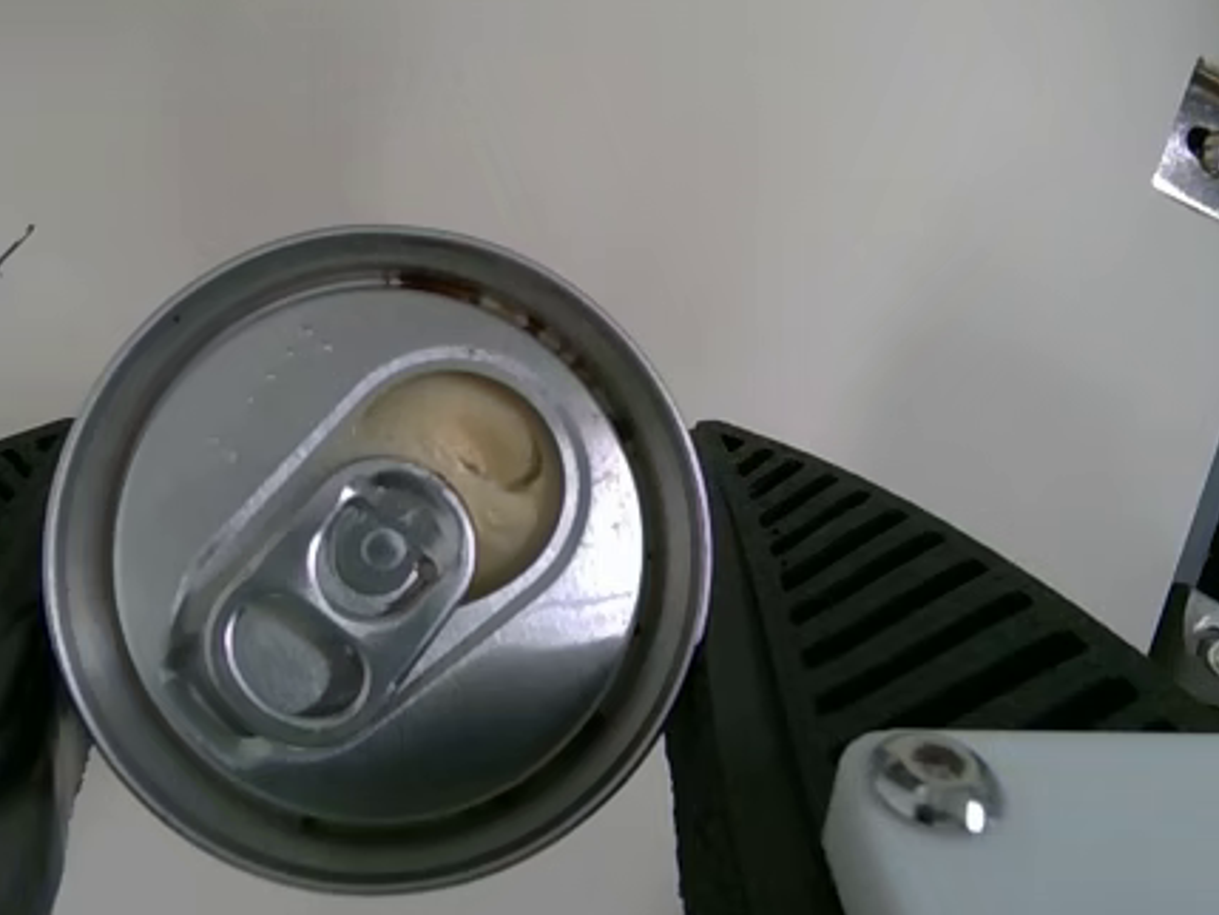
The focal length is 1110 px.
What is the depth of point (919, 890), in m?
0.06
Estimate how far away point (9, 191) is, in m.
0.24
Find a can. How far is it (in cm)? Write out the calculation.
Position in the image: (376, 521)
Edges: (377, 228), (377, 890)
Size in the image = 890 - 228 = 662 px
Actual size ≈ 5.9 cm
Distance from the camera = focal length · actual size / size in the image = 1110 · 5.9 / 662 = 9.9 cm
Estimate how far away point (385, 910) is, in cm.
23.2
